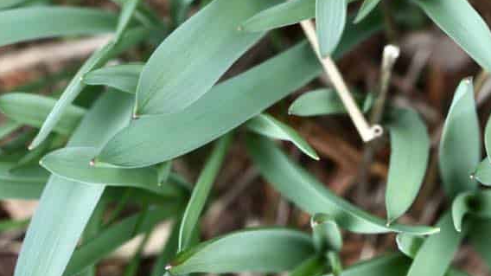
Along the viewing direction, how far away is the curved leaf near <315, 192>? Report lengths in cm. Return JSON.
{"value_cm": 53}
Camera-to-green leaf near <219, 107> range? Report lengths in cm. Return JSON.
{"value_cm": 51}
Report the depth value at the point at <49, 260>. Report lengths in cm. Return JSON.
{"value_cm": 49}
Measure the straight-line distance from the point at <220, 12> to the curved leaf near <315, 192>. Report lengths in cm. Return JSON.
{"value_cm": 9}
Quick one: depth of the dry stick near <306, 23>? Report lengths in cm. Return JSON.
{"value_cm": 53}
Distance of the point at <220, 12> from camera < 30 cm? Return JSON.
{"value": false}
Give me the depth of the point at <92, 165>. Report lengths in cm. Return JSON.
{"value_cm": 50}
